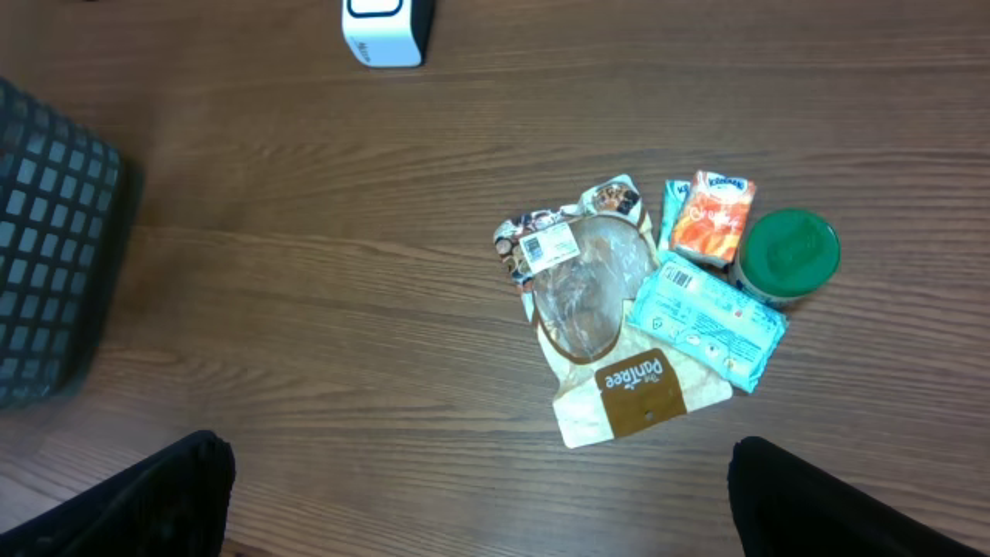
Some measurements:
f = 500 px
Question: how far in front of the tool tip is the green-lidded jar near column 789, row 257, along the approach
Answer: 0.280 m from the fingertips.

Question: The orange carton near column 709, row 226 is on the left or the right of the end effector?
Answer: The answer is right.

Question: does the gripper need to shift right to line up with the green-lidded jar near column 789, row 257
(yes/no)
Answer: Yes

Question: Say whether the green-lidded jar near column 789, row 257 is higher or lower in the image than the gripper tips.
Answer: The green-lidded jar near column 789, row 257 is higher in the image.

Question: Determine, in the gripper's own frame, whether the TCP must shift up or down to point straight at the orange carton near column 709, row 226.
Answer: For pointing at the orange carton near column 709, row 226, the required vertical shift in the gripper frame is down.

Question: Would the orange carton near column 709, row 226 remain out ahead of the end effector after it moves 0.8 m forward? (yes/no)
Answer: No

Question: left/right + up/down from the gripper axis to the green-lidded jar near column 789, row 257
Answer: Go 0.225 m to the right and 0.073 m down.

